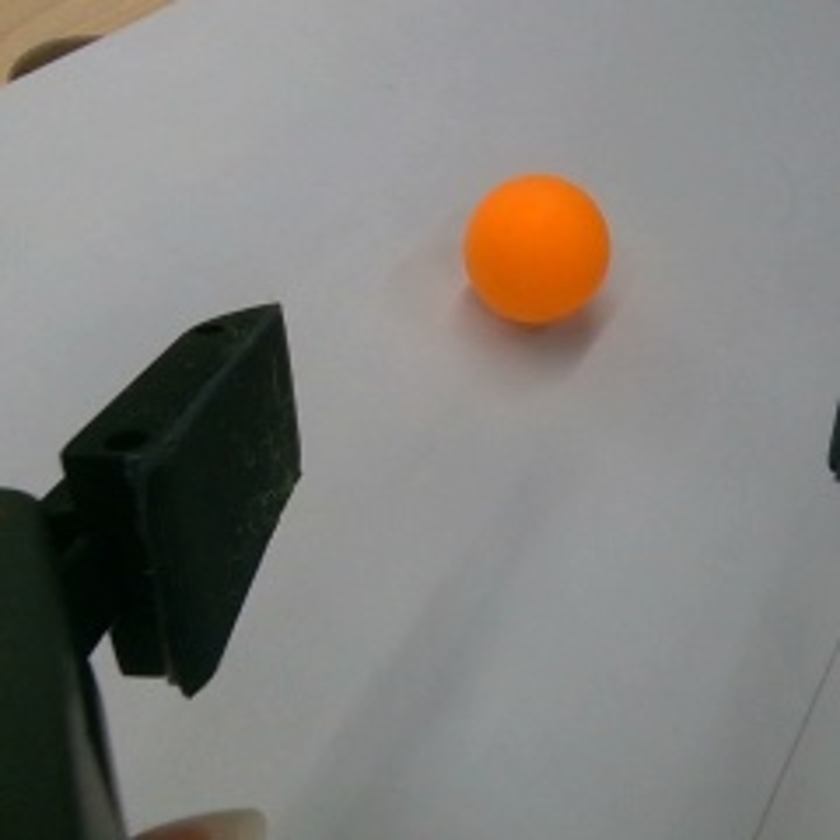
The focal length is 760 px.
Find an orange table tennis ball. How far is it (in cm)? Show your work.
Location: (537, 232)
Opposite edges: (537, 176), (537, 323)
Apparent span = 323 - 176 = 147 px
Real span ~ 3.8 cm
Distance from the camera = focal length * real span / apparent span = 760 * 3.8 / 147 = 19.6 cm
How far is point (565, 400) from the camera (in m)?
0.209
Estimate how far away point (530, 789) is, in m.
0.156
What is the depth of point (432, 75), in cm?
27.9
